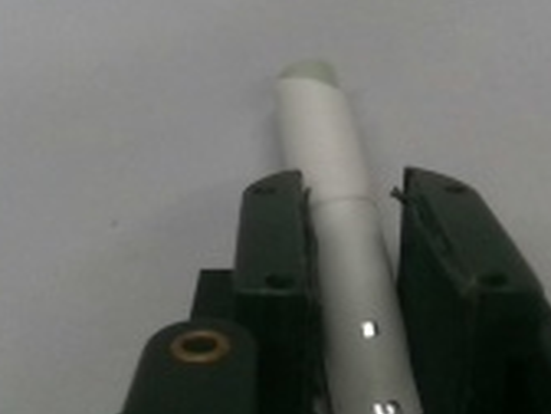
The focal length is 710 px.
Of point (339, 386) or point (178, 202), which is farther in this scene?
point (178, 202)

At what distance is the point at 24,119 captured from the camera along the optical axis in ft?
0.429

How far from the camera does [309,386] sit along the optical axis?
3.07 inches

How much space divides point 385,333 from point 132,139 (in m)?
0.062

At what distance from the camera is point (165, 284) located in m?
0.115

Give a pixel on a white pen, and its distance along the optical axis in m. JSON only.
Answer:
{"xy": [339, 231], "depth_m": 0.096}

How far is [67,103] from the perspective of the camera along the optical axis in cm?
13.2

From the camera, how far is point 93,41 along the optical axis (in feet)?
0.455

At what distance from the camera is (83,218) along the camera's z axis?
12.1 cm

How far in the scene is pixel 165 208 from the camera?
12.1 cm

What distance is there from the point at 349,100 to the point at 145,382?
0.260ft

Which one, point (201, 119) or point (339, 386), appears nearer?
point (339, 386)

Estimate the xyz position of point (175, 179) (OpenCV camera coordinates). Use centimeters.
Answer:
(-1.7, -0.5, 12.4)

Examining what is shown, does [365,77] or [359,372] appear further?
[365,77]

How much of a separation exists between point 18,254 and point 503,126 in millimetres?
87

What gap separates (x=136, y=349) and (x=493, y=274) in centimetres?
5.9

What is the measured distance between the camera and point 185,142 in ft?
0.417

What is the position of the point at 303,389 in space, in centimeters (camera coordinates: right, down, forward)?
(0.3, 1.9, 7.4)
